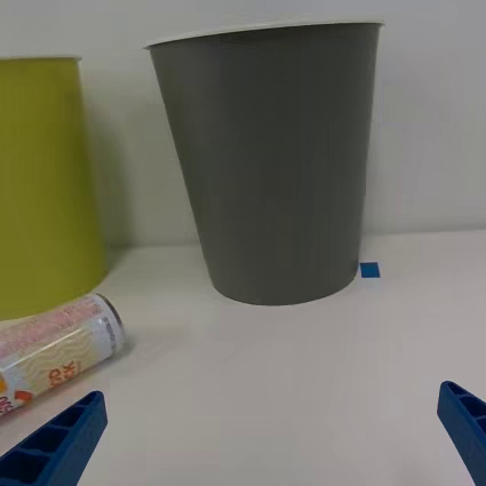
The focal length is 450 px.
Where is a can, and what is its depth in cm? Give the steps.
Position in the image: (55, 353)
Endpoints: (33, 317), (67, 381)
Size in the image = √((67 − 33)² + (381 − 317)²) = 72 px
Real size ≈ 5.2 cm
Depth = focal length × real size / size in the image = 450 × 5.2 / 72 = 32.5 cm
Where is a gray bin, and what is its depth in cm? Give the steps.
Position in the image: (272, 166)
Endpoints: (263, 27), (277, 305)
Size in the image = √((277 − 263)² + (305 − 27)²) = 278 px
Real size ≈ 22.7 cm
Depth = focal length × real size / size in the image = 450 × 22.7 / 278 = 36.7 cm
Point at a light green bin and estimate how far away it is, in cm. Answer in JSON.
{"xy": [42, 183], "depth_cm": 40.4}
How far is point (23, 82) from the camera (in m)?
0.360
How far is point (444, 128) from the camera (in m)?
0.506
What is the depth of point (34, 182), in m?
0.397
